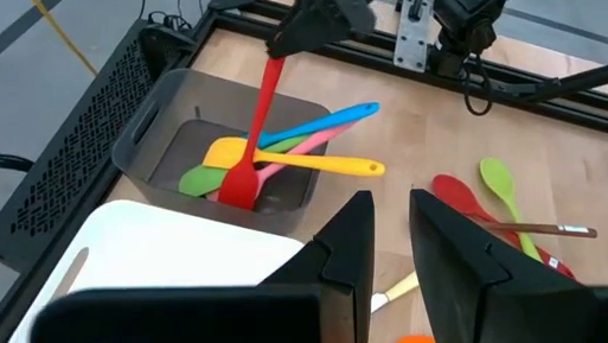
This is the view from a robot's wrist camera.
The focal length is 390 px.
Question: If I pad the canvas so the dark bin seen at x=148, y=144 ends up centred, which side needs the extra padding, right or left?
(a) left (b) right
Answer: a

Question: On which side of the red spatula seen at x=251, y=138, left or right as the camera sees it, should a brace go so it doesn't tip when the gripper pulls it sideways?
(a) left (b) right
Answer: b

